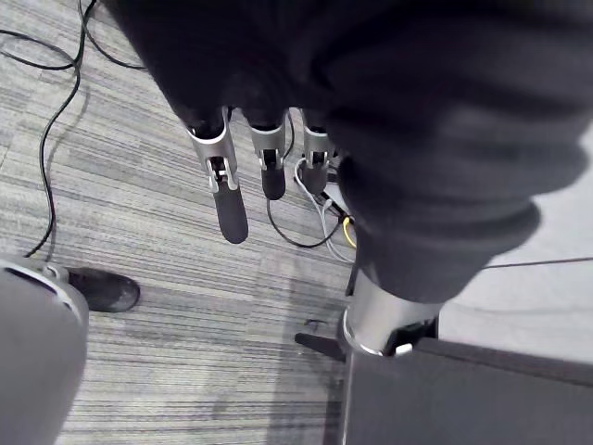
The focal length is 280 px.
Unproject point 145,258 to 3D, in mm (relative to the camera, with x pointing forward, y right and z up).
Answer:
(540, -306, -51)

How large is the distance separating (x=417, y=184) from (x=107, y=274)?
574mm

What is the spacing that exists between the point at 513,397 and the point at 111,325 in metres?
0.593

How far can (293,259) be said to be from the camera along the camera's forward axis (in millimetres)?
688

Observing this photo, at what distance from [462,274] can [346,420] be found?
459mm

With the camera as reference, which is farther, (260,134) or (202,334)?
(202,334)

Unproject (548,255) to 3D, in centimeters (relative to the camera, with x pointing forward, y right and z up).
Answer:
(63.9, 56.1, -5.4)

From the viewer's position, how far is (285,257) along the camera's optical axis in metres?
0.679

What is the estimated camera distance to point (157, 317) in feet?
1.760

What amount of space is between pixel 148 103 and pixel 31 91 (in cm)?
19.3

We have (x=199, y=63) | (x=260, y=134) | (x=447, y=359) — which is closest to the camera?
(x=199, y=63)

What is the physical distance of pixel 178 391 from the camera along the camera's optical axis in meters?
0.536

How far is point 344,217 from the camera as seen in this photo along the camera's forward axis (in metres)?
0.776

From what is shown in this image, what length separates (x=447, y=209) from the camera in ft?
0.229

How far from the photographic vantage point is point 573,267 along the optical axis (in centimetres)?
59.3

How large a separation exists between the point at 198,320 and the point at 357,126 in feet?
1.936

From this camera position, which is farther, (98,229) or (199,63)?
(98,229)

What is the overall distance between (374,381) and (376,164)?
1.401ft

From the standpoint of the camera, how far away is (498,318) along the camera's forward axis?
2.285 feet

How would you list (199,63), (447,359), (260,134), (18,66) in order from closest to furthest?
(199,63) < (260,134) < (447,359) < (18,66)

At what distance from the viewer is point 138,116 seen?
57.4cm

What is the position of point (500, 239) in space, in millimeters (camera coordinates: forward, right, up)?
(79, 56, -2)

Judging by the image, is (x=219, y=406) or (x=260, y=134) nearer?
(x=260, y=134)
